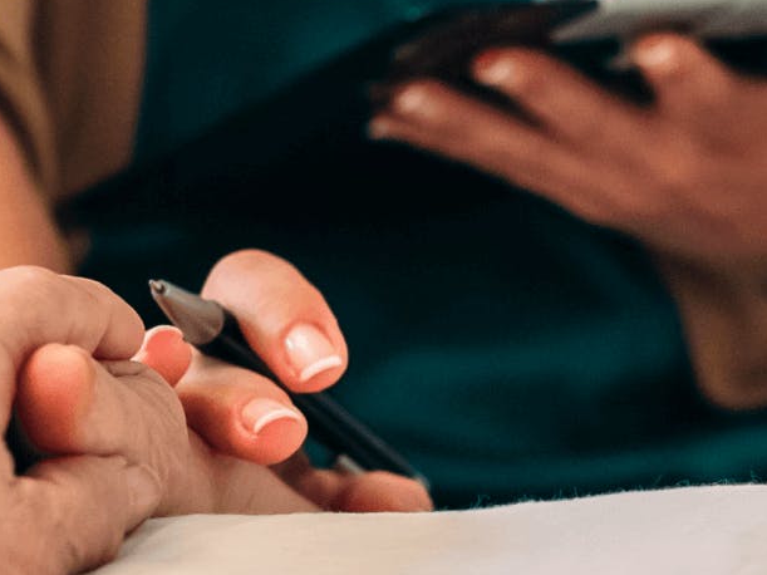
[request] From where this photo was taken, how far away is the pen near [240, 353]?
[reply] 541 millimeters
